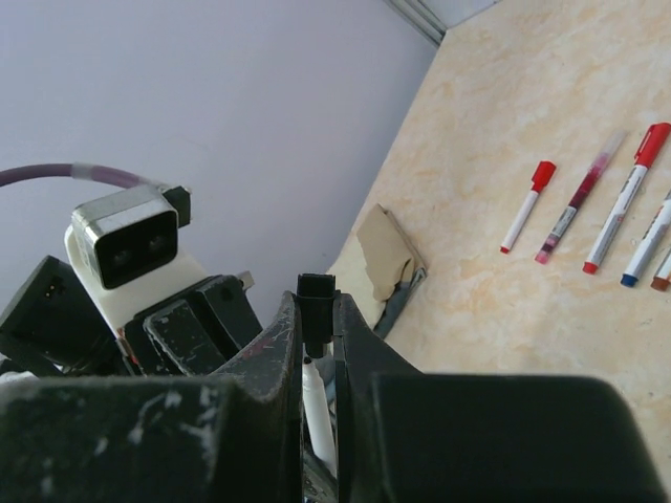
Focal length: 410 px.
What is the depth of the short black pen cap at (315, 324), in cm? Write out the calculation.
Real span ~ 3.0 cm
Opposite edges: (315, 274), (315, 357)
Apparent span = 357 - 274 = 83 px
Distance = focal length * real span / apparent span = 410 * 3.0 / 83 = 14.8 cm
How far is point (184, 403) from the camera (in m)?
0.033
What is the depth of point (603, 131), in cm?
39.6
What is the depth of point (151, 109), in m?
0.654
